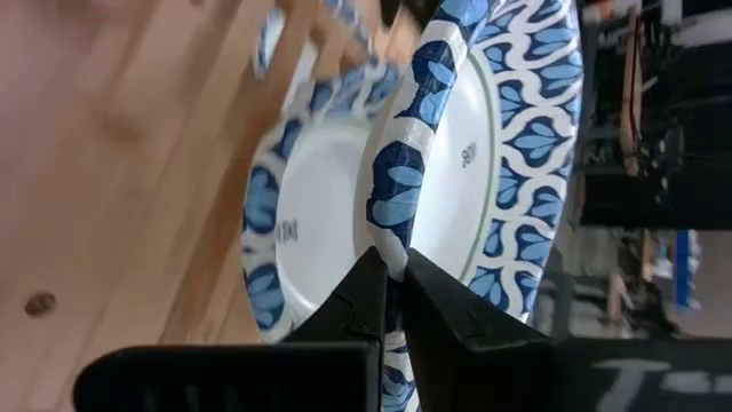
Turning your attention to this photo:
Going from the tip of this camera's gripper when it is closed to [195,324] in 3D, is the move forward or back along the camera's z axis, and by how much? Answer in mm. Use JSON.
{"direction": "forward", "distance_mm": 60}

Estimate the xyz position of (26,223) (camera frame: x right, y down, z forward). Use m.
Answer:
(-0.115, 0.006, 0.126)

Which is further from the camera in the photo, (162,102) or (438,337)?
(162,102)

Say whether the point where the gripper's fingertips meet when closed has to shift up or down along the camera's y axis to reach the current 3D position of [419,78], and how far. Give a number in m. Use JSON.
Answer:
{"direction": "up", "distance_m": 0.052}

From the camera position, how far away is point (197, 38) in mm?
169

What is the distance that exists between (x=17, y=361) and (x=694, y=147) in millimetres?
4464

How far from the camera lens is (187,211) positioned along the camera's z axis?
16.6 cm

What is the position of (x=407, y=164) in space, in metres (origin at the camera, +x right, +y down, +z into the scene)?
(0.011, -0.010, 0.094)

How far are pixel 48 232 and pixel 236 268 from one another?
0.075 meters

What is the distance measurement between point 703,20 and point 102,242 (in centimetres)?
506.2

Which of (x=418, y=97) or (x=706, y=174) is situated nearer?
(x=418, y=97)

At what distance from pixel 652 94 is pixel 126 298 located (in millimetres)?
4628

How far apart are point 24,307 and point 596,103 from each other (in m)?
4.198

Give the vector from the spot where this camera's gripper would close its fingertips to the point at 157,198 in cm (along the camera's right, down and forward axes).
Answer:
(-9.7, -2.2, 4.7)

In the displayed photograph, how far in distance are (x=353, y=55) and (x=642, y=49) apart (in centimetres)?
460.3

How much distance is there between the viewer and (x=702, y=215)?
344.5 cm

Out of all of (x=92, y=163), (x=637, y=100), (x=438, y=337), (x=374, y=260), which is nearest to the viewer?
(x=438, y=337)

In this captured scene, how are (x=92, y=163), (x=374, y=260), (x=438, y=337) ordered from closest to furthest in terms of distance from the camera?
1. (x=438, y=337)
2. (x=374, y=260)
3. (x=92, y=163)

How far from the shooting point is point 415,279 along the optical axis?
85 mm

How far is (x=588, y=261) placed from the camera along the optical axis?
13.689 feet

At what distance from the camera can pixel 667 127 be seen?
332.9cm

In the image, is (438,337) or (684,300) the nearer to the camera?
(438,337)

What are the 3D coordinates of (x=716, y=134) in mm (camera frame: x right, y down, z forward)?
(3108, -626, 3248)

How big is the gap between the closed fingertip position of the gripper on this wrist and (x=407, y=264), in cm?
1.6

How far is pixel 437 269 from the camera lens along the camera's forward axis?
0.089 metres

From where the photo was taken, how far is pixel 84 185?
138mm

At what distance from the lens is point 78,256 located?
0.136 meters
